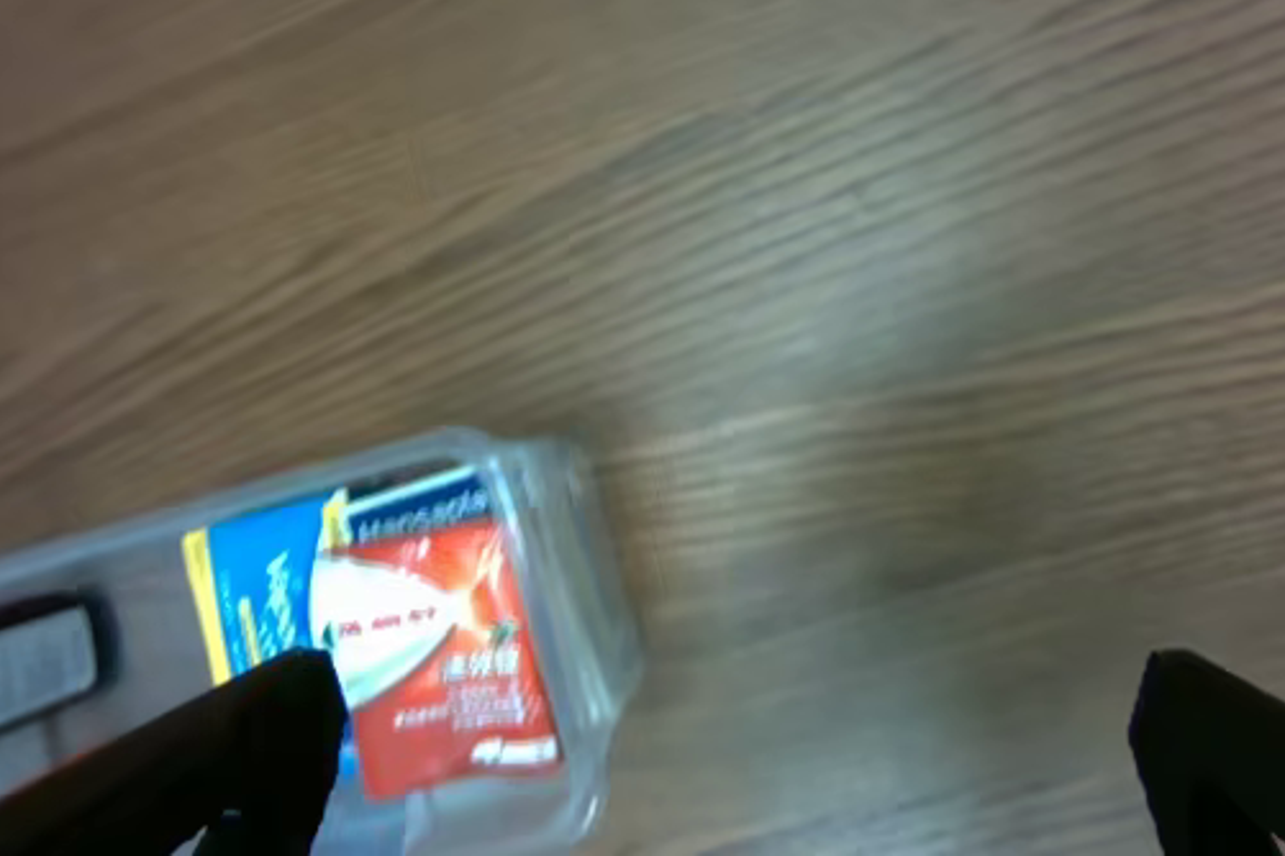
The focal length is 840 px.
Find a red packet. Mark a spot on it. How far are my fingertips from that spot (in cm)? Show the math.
Where the fingertips would meet: pixel (724, 696), depth ~ 9.5 cm
Red packet: pixel (416, 600), depth ~ 28.0 cm
Forward = object depth - fingertip depth = 28.0 - 9.5 = 18.5 cm
Right of the fingertips ~ -10.4 cm
Down from the fingertips ~ 3.6 cm
Distance = sqrt(forward**2 + right**2 + down**2) = sqrt(18.5**2 + (-10.4)**2 + 3.6**2) = 21.5 cm
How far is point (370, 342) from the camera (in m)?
0.365
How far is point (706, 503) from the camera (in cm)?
34.1
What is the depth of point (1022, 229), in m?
0.313
